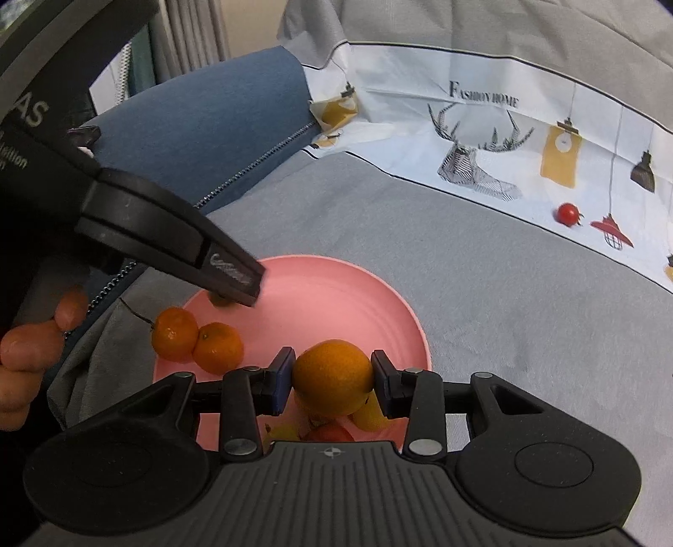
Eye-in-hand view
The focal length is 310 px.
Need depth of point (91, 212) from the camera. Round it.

I'd estimate 0.06 m.

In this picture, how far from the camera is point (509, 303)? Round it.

The camera is 0.26 m from point (509, 303).

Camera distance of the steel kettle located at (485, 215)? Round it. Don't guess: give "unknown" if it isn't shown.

unknown

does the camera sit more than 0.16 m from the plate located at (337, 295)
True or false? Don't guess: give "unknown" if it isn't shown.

true

